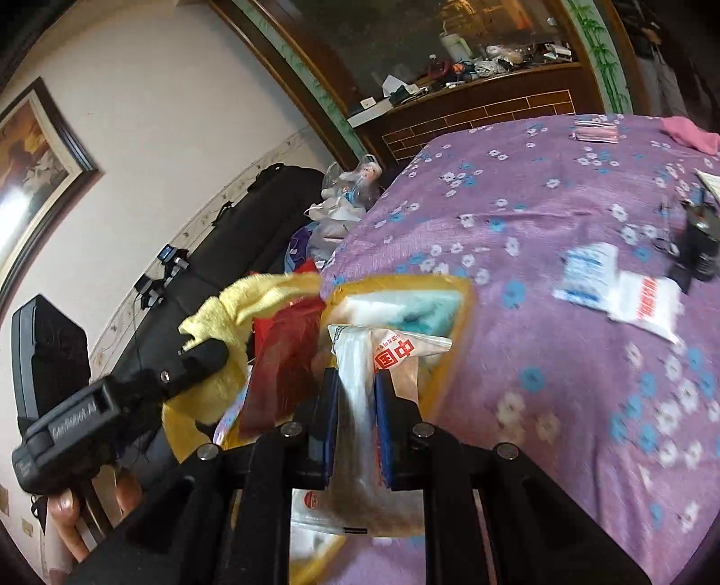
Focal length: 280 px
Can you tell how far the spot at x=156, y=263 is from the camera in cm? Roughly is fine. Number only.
102

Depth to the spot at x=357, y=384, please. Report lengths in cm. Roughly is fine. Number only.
12

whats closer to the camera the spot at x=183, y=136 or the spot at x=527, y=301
spot at x=527, y=301

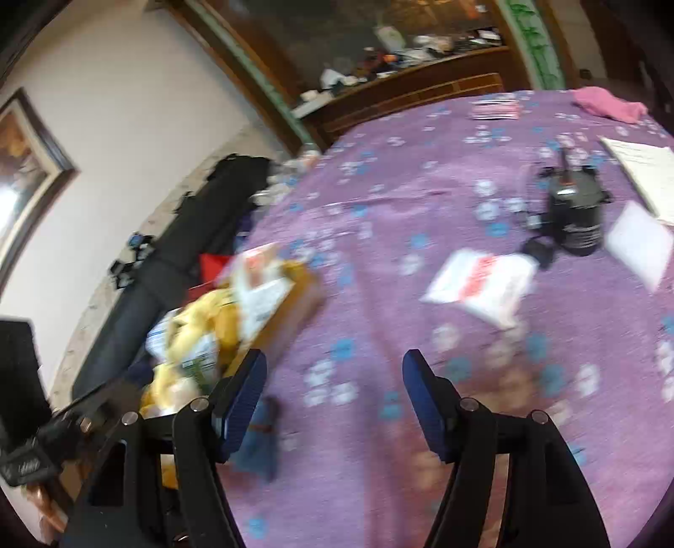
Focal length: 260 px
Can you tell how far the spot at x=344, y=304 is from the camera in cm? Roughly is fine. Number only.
27

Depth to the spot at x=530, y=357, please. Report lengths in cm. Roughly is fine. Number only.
14

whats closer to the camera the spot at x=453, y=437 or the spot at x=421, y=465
spot at x=453, y=437

